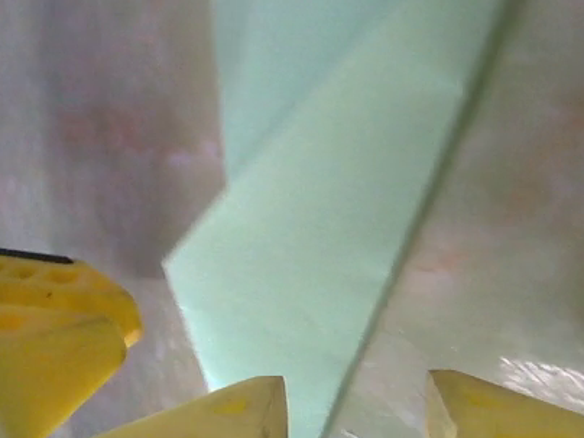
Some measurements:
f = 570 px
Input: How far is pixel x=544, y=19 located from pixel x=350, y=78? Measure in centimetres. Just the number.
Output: 4.7
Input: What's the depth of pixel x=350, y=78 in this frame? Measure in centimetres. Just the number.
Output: 12.4
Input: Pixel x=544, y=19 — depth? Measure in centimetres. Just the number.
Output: 8.7
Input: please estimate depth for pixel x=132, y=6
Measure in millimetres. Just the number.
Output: 196
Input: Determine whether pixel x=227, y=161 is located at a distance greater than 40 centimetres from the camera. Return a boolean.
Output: false
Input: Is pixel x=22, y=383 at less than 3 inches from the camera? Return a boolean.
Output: false
